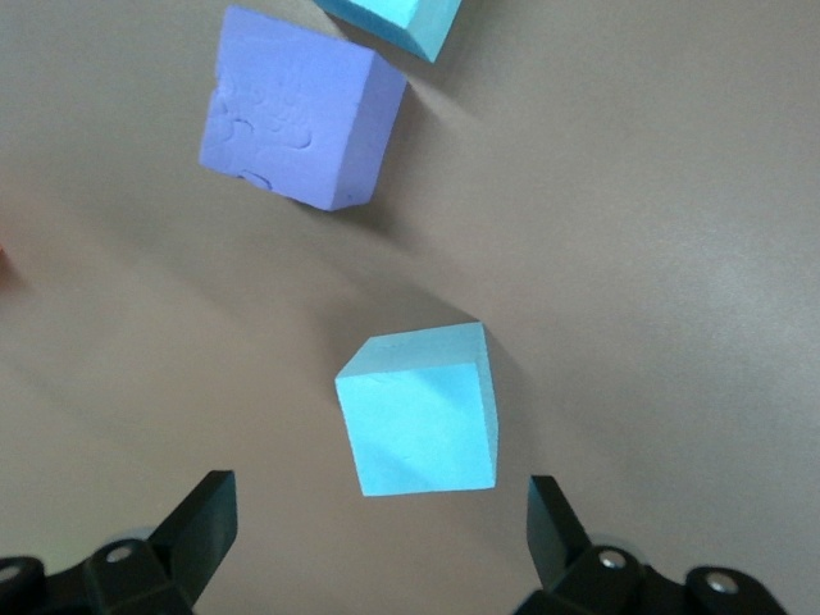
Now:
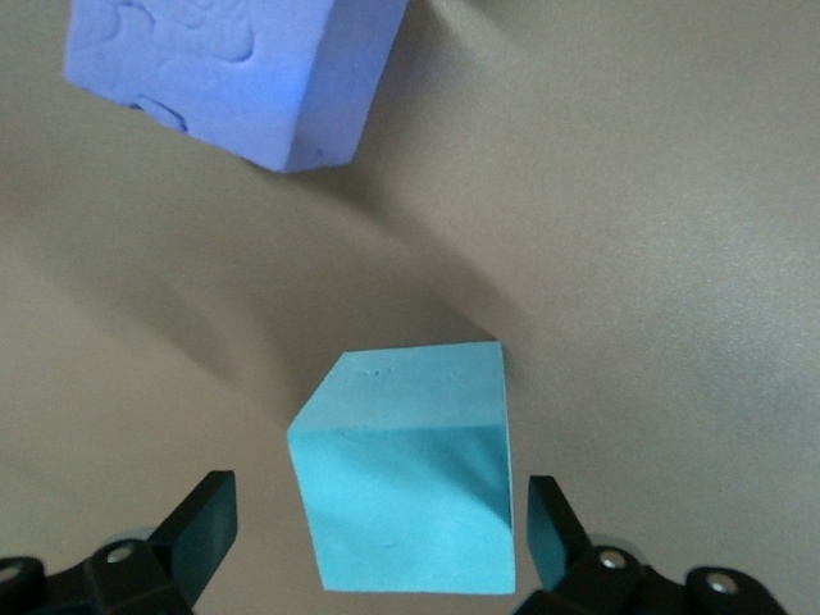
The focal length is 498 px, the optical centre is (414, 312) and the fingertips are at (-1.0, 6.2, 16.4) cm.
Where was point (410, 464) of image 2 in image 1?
[418, 396]
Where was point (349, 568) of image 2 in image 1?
[380, 476]
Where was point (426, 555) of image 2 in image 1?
[432, 462]
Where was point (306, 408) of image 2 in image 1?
[347, 366]
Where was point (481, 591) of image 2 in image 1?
[470, 487]
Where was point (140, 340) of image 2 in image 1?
[223, 335]
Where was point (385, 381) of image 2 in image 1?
[399, 349]
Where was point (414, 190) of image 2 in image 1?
[414, 217]
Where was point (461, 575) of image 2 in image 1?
[457, 476]
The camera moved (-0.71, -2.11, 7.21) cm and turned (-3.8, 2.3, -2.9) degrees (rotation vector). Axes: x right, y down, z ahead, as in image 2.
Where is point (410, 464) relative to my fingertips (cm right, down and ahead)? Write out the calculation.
In image 1: (418, 396)
Lens distortion: small
With the camera's turn undone = (418, 396) rotated by (3.8, -2.3, 2.9) degrees = (395, 362)
Disparity in y = 362 - 464 = -102 px
Pixels from centre = 362 - 312 = 50 px
Depth = (focal length * move down - pixels from centre * move ahead) / disparity = (498 * (-2.11) - 50 * 7.21) / (-102) = (-1050.78 - 360.5) / (-102) = -1411.28 / (-102) = 13.8 cm
Right of the camera = (x - centre x) * depth / focal length = (410 - 414) * 13.8 / 498 = -0.1 cm
Down from the camera = (y - centre y) * depth / focal length = (464 - 312) * 13.8 / 498 = 4.2 cm
From the fingertips = (right, down, depth) - fingertips = (-0.1, 4.2, 13.8) - (-1.0, 6.2, 16.4) = (0.9, -2.0, -2.6) cm
Between the fingers? no
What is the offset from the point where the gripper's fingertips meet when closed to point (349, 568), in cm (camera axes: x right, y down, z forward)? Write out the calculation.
In image 1: (380, 476)
Lens distortion: small
With the camera's turn undone = (380, 476) rotated by (3.8, -2.3, 2.9) degrees = (353, 438)
Disparity in y = 438 - 568 = -130 px
Pixels from centre = 438 - 312 = 126 px
Depth = (focal length * move down - pixels from centre * move ahead) / disparity = (498 * (-2.11) - 126 * 7.21) / (-130) = (-1050.78 - 908.46) / (-130) = -1959.24 / (-130) = 15.1 cm
Right of the camera = (x - centre x) * depth / focal length = (349 - 414) * 15.1 / 498 = -2.0 cm
Down from the camera = (y - centre y) * depth / focal length = (568 - 312) * 15.1 / 498 = 7.8 cm
From the fingertips = (right, down, depth) - fingertips = (-2.0, 7.8, 15.1) - (-1.0, 6.2, 16.4) = (-1.0, 1.6, -1.3) cm
Between the fingers? maybe
